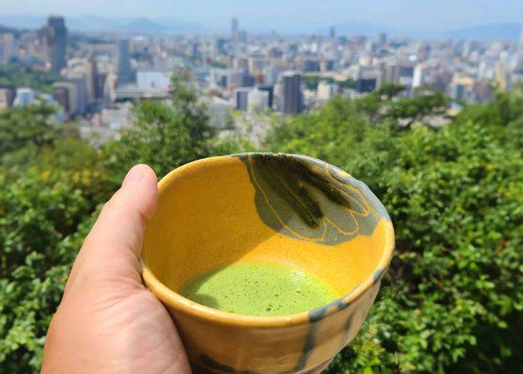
**The bowl rim at [260, 320] and the green matcha tea at [259, 289]: which one is nearer to the camera? Reply in plain English.**
That's the bowl rim.

**What's the camera depth reading for the surface at [34, 272]? Reply in plain English.**
That's 56.8 cm.

**Tell me the distance from the viewpoint to the surface at [211, 192]. Reply in plain English.**
The surface at [211, 192] sits about 40.5 cm away.

**Give me the depth of the surface at [465, 271]. Reply in plain English.**
Estimated at 55.2 cm.

**Camera-to-surface at [171, 255] range? Reply in plain English.**
39.4 cm or so.

